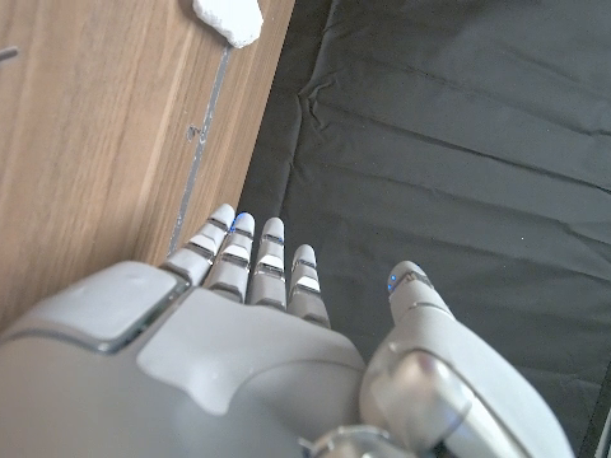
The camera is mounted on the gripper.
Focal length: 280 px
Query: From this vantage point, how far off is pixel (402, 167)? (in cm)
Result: 56 cm
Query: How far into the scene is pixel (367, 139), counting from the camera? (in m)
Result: 0.55 m
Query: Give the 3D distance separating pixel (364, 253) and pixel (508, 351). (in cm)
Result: 35 cm
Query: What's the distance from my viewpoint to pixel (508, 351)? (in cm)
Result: 58 cm
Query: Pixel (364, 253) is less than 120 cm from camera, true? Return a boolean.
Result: true
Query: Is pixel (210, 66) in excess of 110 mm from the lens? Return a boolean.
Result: true
